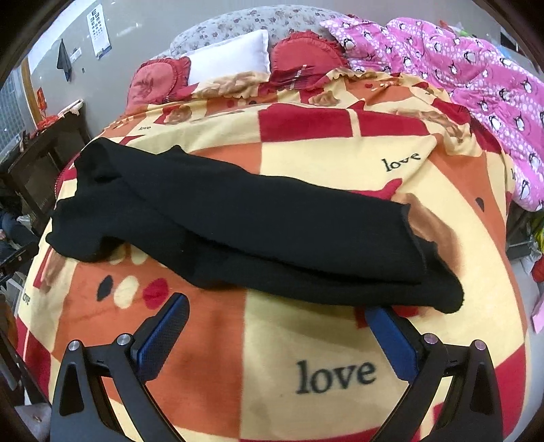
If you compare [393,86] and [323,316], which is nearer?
[323,316]

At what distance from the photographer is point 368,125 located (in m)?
0.245

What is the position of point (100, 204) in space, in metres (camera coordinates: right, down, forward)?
(-0.246, -0.041, 0.215)

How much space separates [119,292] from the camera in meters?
0.160

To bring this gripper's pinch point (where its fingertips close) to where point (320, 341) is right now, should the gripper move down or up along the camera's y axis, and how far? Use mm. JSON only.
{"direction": "down", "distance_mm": 38}

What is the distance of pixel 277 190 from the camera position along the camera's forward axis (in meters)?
0.166

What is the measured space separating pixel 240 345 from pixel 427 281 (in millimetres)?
135

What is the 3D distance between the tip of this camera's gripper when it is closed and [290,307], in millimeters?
26

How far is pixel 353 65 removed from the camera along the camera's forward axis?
583mm

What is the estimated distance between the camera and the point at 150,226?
6.42 inches

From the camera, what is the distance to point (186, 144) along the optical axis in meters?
0.264

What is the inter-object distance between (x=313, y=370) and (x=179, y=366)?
0.098 m

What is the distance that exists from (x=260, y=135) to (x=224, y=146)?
5.1 cm

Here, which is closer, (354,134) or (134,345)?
(134,345)

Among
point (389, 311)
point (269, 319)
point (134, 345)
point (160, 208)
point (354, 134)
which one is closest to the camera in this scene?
point (134, 345)

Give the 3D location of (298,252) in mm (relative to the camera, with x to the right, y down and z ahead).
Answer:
(15, 12, 136)

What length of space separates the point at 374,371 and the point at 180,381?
139 millimetres

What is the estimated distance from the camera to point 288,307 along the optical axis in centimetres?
14.6

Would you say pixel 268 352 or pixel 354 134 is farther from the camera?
pixel 354 134

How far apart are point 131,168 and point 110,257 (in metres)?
0.109

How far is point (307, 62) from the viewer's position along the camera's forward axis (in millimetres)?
553

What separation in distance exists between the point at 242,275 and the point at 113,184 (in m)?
0.241

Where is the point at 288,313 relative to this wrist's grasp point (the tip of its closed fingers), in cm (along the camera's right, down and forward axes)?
(0.8, 2.2, 1.4)

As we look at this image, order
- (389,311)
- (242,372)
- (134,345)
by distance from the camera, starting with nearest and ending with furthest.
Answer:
1. (134,345)
2. (389,311)
3. (242,372)

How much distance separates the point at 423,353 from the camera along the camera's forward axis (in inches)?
2.22

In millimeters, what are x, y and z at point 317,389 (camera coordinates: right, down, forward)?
(27, 102, 107)

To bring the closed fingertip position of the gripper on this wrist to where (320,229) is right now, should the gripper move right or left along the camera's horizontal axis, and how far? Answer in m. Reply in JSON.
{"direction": "right", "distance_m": 0.029}
